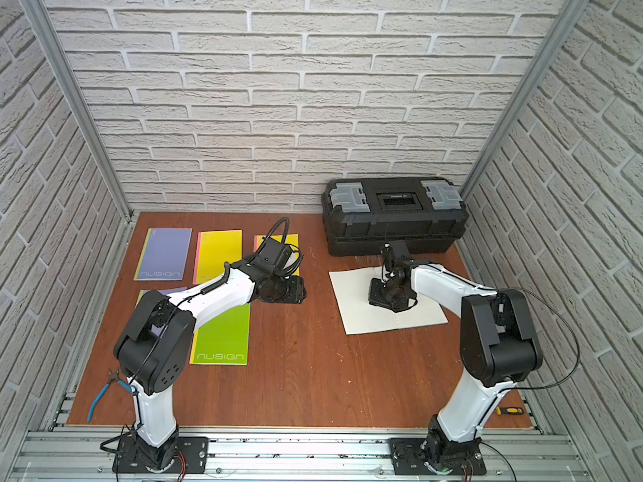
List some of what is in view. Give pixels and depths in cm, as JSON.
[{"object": "black plastic toolbox", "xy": [362, 215], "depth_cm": 99.5}, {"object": "aluminium mounting rail", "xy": [536, 454], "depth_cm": 77.6}]
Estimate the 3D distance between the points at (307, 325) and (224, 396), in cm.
29.0
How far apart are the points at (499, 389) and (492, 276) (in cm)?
62.1
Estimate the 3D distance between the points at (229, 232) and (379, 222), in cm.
50.5
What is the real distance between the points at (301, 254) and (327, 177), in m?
0.283
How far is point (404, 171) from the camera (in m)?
1.134
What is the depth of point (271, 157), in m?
1.101
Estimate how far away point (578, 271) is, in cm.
75.1
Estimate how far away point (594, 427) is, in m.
0.721
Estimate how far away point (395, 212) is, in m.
0.998
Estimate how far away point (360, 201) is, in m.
1.024
